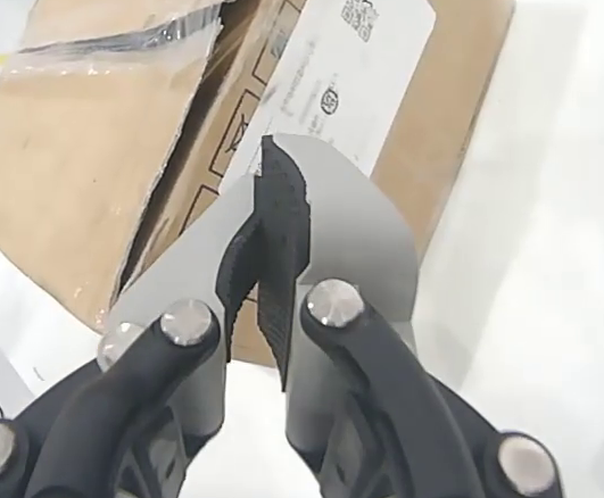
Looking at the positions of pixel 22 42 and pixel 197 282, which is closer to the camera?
pixel 197 282

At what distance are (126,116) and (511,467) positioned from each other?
19.8cm

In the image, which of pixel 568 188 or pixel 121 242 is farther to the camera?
pixel 568 188

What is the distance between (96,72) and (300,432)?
0.737 feet

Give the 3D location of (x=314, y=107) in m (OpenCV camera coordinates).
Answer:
(0.004, -0.058, 0.222)

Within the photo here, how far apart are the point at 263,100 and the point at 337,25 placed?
1.90 inches

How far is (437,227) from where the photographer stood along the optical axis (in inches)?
11.21

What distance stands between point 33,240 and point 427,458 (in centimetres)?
22.6

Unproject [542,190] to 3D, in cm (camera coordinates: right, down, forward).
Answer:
(10.9, -2.6, 25.2)

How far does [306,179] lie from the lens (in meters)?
0.11

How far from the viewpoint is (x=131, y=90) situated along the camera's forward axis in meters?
0.23

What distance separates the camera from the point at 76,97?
0.27m

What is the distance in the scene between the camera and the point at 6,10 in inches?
140.13

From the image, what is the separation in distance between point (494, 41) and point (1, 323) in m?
0.60

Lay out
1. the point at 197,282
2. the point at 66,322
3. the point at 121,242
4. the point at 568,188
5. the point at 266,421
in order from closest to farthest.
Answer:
the point at 197,282, the point at 121,242, the point at 568,188, the point at 266,421, the point at 66,322

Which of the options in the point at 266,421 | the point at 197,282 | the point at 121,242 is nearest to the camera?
the point at 197,282

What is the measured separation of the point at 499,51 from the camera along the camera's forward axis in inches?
11.63

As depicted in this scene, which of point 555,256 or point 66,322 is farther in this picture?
point 66,322

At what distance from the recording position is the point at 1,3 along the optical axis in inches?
145.37

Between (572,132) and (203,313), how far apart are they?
0.23 meters

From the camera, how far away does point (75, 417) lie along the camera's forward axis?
72 millimetres

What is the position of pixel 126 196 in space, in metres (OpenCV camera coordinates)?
(-0.067, -0.019, 0.201)

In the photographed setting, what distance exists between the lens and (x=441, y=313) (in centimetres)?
26.6
